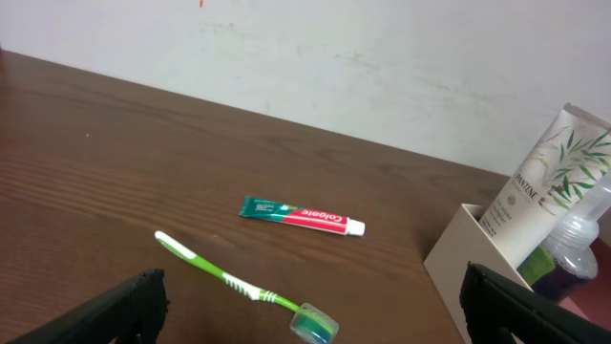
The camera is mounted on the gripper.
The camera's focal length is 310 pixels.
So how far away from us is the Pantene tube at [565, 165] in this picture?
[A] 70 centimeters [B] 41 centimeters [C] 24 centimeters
[C] 24 centimeters
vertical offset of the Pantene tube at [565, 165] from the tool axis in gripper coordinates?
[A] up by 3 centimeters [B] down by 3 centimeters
[B] down by 3 centimeters
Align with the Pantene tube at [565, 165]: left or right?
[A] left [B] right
[B] right
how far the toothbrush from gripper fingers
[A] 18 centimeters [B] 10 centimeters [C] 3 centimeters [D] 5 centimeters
[A] 18 centimeters
